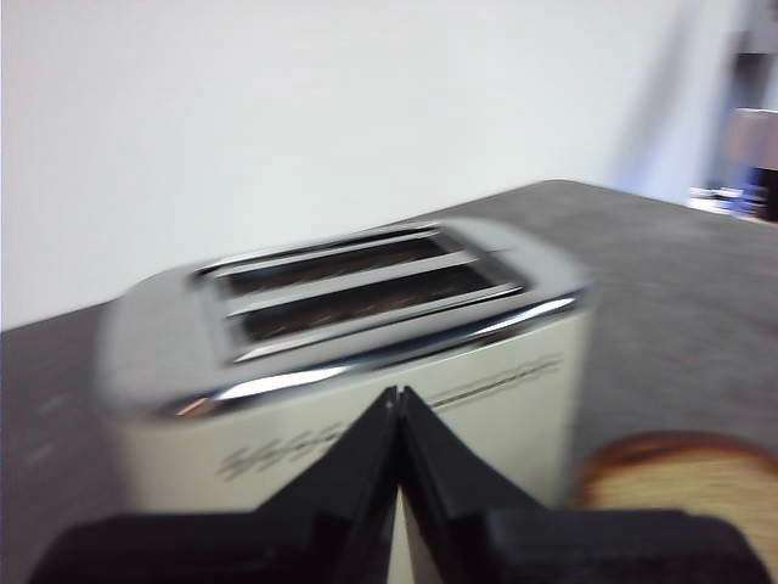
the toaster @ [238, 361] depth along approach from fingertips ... 10 cm
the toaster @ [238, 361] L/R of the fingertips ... left
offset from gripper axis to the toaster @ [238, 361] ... 7 cm to the left and 4 cm down
